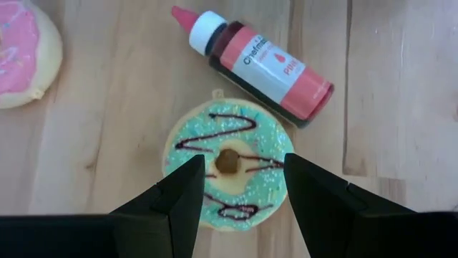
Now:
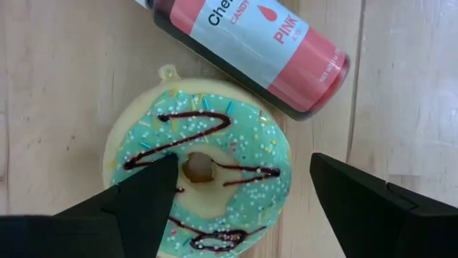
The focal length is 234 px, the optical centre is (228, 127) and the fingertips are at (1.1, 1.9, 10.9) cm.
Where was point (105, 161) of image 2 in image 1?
[166, 144]
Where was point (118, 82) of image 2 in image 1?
[179, 101]
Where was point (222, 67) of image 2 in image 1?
[252, 91]
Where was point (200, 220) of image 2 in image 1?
[226, 195]
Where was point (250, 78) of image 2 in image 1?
[269, 98]
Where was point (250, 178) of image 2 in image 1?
[264, 166]
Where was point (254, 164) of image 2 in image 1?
[268, 156]
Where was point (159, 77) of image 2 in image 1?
[211, 96]
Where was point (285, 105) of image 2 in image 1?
[292, 115]
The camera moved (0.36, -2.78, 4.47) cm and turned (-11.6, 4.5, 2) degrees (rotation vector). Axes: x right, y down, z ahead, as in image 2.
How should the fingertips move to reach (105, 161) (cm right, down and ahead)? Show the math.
Same point in image 1: (166, 144)
Lens distortion: small
With the camera's turn undone = (166, 144) rotated by (11.6, -4.5, -2) degrees = (145, 99)
Shift in y = 99 - 161 = -62 px
Pixels from centre = 99 - 127 = -28 px
Depth = (focal length * move down - pixels from centre * move ahead) / shift = (234 * (-2.78) - (-28) * 4.47) / (-62) = (-650.52 - (-125.16)) / (-62) = -525.36 / (-62) = 8.5 cm
Right of the camera = (x - centre x) * depth / focal length = (105 - 228) * 8.5 / 234 = -4.5 cm
Down from the camera = (y - centre y) * depth / focal length = (161 - 127) * 8.5 / 234 = 1.2 cm
Offset = (right, down, depth) - fingertips = (-4.5, 1.2, 8.5) - (1.1, 1.9, 10.9) = (-5.6, -0.7, -2.4) cm
Would the fingertips close on that exact spot? no
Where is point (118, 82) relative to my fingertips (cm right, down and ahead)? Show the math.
Same point in image 1: (179, 101)
Lens distortion: small
With the camera's turn undone = (179, 101) rotated by (11.6, -4.5, -2) degrees = (155, 52)
Shift in x = 155 - 118 = 37 px
Pixels from centre = 155 - 228 = -73 px
Depth = (focal length * move right - pixels from centre * move ahead) / shift = (234 * 0.36 - (-73) * 4.47) / 37 = (84.24 - (-326.31)) / 37 = 410.55 / 37 = 11.1 cm
Right of the camera = (x - centre x) * depth / focal length = (118 - 228) * 11.1 / 234 = -5.2 cm
Down from the camera = (y - centre y) * depth / focal length = (82 - 127) * 11.1 / 234 = -2.1 cm
Offset = (right, down, depth) - fingertips = (-5.2, -2.1, 11.1) - (1.1, 1.9, 10.9) = (-6.3, -4.0, 0.2) cm
Would the fingertips close on that exact spot? no
